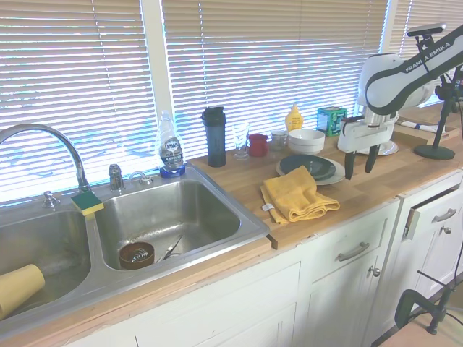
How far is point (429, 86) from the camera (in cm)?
67.4
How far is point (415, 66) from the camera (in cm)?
58.8
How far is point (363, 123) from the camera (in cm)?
79.8
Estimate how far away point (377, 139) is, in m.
0.85
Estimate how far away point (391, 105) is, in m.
0.64
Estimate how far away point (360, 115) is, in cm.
79.2
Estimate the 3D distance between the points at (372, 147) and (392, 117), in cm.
10.3
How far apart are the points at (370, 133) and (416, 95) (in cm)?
18.1
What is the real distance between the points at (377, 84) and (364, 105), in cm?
14.2
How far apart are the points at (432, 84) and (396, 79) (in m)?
0.14
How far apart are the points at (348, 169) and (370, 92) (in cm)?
26.9
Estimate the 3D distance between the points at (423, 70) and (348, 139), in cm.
24.6
